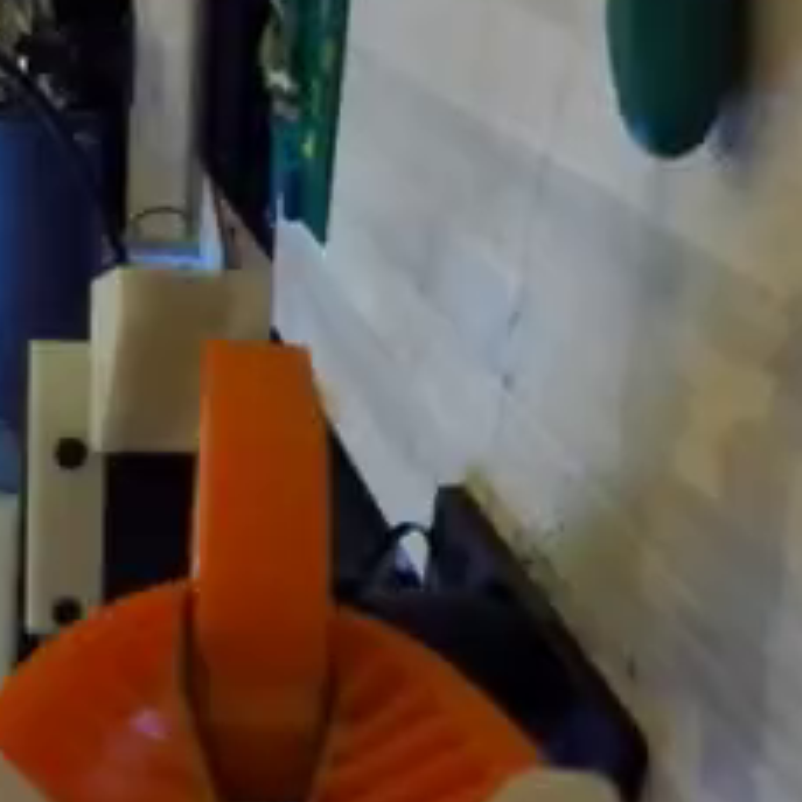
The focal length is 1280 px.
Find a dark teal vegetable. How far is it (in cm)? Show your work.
Pixel: (684, 19)
Edges: (611, 52), (744, 52)
Span in the image = 744 - 611 = 133 px
Real span ≈ 3.5 cm
Depth = focal length · real span / span in the image = 1280 · 3.5 / 133 = 33.7 cm
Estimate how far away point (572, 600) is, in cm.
46.7
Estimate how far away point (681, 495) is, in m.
0.391
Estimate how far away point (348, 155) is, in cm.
74.5
